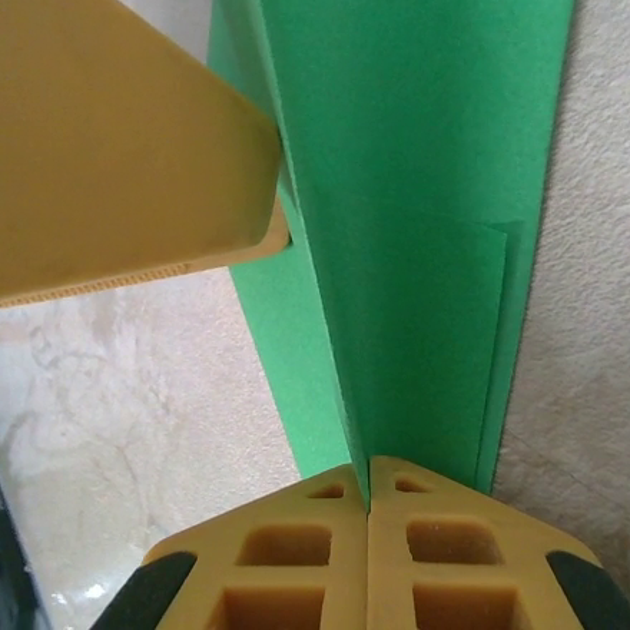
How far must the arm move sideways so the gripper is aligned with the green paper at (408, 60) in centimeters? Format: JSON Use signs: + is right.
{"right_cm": 0.5}
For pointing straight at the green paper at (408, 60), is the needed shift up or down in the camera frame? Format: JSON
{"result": "up"}
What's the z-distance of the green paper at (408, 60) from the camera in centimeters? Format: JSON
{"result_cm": 8.3}
